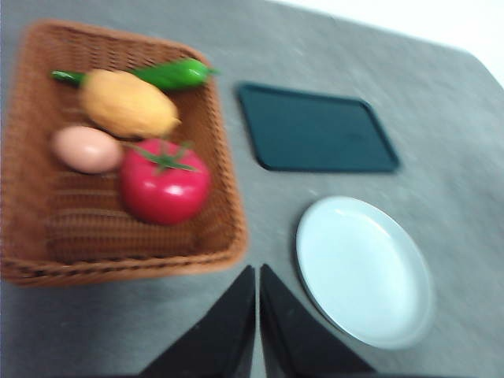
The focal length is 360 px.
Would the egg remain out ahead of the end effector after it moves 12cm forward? yes
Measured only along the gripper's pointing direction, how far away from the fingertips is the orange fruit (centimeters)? about 25.9cm
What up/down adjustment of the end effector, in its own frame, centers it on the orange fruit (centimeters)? up 2.5cm
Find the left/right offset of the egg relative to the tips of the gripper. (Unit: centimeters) left 15.9cm
